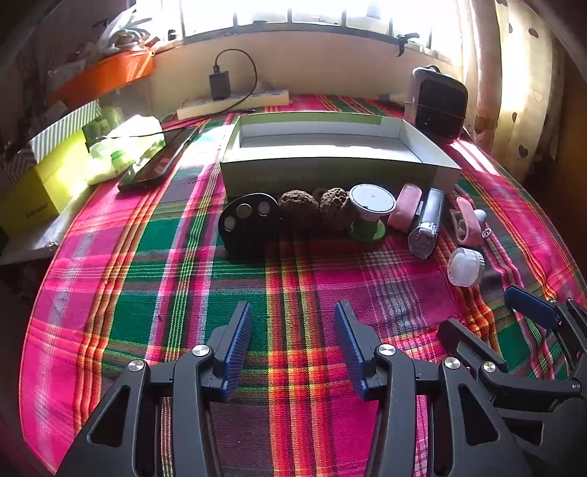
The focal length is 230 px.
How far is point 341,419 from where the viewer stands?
0.087 m

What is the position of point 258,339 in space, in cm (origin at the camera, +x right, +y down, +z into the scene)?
(-2.0, 5.0, 11.7)

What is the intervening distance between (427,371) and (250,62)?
2.146 ft

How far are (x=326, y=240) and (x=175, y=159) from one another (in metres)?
0.220

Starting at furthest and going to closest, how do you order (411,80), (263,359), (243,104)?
1. (243,104)
2. (411,80)
3. (263,359)

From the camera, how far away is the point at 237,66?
426 mm

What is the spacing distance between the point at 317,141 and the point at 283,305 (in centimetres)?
22.7

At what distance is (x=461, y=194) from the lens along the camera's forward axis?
211 mm

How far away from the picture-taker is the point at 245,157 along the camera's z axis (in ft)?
0.781

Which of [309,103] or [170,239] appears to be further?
[309,103]

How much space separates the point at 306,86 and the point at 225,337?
0.626 m

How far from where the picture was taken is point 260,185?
186mm

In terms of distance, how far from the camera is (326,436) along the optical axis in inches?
3.20

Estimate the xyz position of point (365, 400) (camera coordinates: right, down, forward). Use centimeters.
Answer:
(2.5, 5.2, 6.2)

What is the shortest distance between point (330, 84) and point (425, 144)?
0.410 metres

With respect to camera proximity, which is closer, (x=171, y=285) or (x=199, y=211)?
(x=171, y=285)

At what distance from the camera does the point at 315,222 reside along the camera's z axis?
159 mm

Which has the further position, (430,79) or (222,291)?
(430,79)

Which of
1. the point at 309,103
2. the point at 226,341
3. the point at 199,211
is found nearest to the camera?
the point at 226,341

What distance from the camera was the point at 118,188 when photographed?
0.213 metres

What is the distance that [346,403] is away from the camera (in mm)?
93

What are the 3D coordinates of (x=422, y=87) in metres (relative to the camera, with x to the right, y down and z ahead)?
(0.209, -0.263, 0.252)

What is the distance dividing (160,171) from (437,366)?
312 mm
